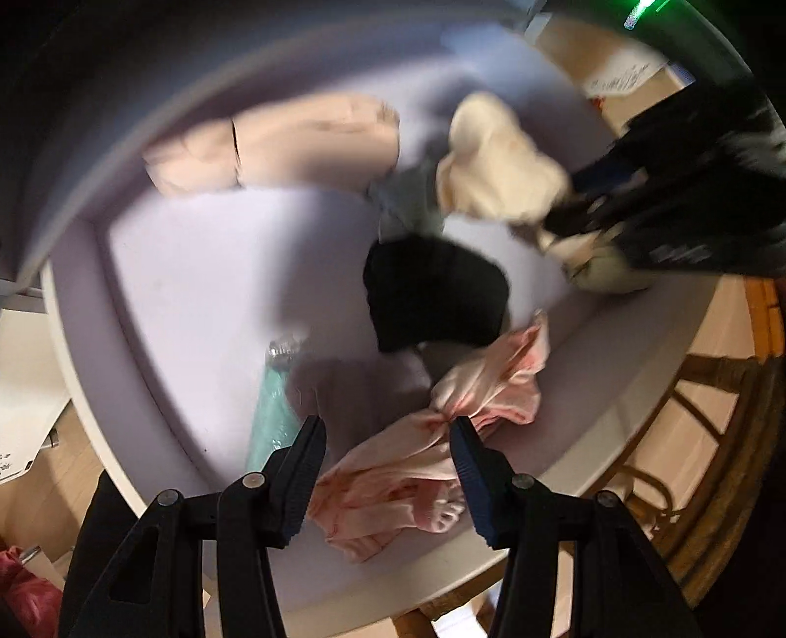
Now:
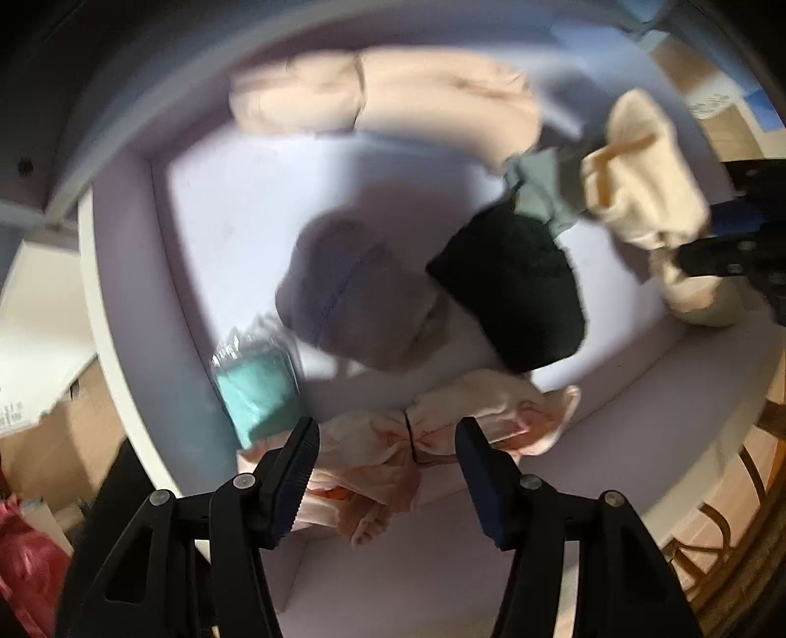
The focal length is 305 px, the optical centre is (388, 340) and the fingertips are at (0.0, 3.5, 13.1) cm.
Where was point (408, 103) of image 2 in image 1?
[278, 155]
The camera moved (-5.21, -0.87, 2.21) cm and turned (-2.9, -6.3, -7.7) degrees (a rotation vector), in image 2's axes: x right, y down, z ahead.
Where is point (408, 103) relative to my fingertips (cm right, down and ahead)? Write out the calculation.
Match in image 1: (278, 155)
Lens distortion: too large to triangulate
Depth by eye ~ 13.3 cm
Right of the camera ~ 1.1 cm
Down from the camera ~ -13.4 cm
From the fingertips = (right, down, depth) - fingertips = (1.1, -13.4, 13.3) - (0.0, 3.5, 13.1) = (1.1, -16.9, 0.2) cm
Between the fingers? no
